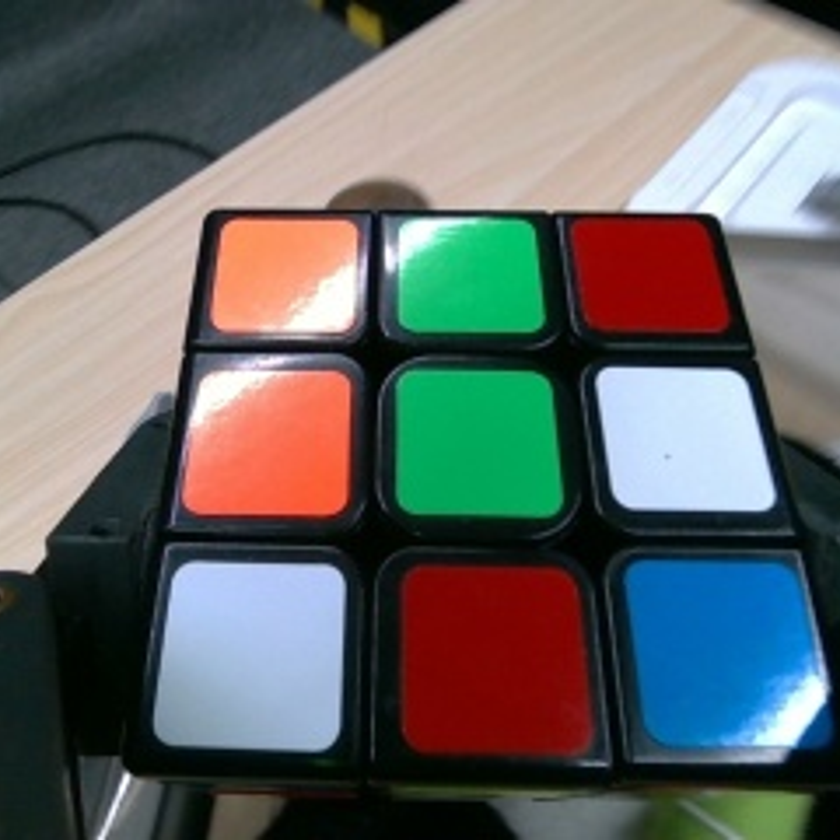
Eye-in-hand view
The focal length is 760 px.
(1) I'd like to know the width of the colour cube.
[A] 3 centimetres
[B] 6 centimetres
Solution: B
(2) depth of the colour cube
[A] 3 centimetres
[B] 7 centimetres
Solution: B
